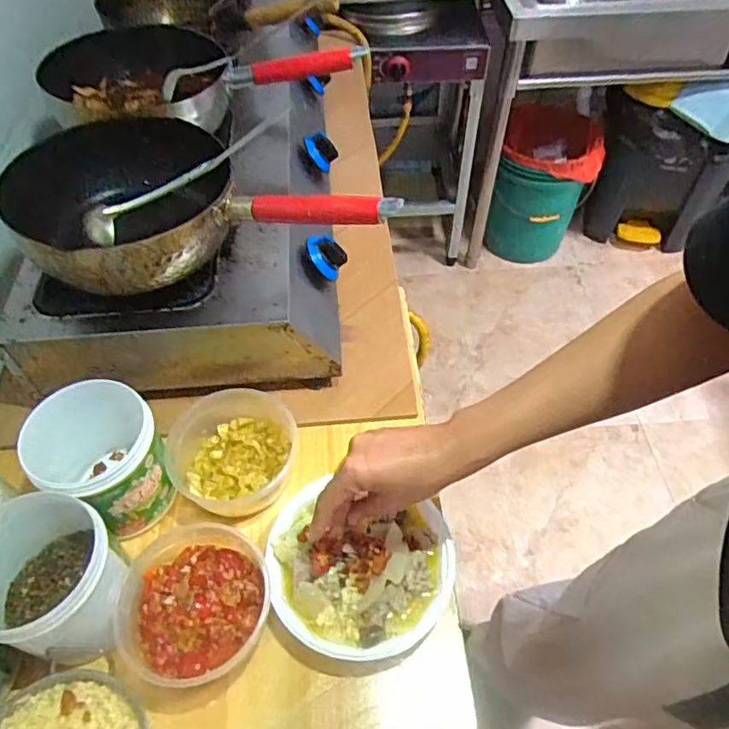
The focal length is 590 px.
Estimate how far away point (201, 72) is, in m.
0.718
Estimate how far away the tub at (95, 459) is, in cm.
56.3
